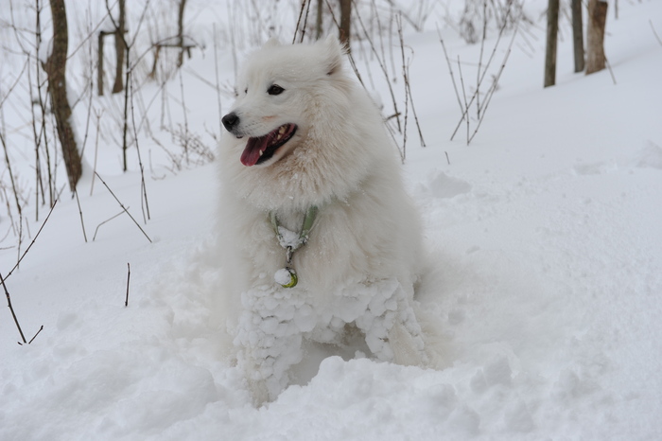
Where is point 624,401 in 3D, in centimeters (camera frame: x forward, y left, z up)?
(152, -92, -57)

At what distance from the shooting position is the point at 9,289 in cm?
305

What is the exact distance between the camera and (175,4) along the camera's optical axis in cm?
1619

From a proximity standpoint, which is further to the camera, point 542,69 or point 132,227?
point 542,69

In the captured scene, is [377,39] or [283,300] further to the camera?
[377,39]

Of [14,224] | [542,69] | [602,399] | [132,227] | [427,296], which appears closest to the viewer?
[602,399]

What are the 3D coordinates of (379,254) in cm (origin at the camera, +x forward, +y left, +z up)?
(213, -21, -15)

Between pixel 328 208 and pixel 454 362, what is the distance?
0.85 metres

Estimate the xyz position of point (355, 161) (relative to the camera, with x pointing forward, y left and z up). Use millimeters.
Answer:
(2123, -106, 259)

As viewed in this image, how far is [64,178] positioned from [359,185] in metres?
6.92

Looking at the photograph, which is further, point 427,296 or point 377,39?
point 377,39

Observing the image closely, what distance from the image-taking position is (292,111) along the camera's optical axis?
2.17m

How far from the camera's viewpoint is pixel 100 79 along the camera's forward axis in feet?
37.7

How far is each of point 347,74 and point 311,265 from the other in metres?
0.97

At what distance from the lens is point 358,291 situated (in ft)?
6.87

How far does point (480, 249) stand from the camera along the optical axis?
2805 millimetres

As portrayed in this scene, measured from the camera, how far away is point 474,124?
5004 mm

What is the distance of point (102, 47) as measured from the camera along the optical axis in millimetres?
11750

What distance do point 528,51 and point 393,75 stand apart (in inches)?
93.1

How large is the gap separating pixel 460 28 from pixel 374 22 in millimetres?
3181

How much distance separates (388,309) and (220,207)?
3.07 feet

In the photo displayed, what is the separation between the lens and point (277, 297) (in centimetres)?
208

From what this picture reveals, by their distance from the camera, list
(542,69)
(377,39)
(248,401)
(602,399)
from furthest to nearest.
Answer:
1. (377,39)
2. (542,69)
3. (248,401)
4. (602,399)
